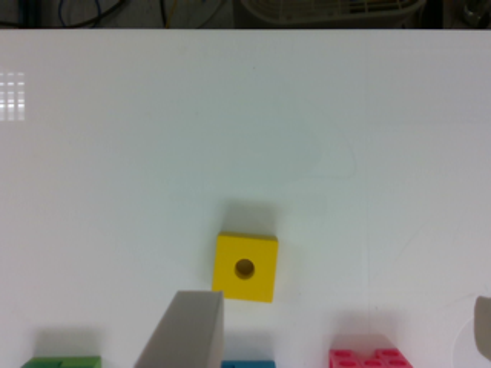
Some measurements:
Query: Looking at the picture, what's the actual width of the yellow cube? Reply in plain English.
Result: The real-world width of the yellow cube is close to 0.047 m.
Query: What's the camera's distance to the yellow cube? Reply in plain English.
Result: The depth of the yellow cube is 0.383 m.
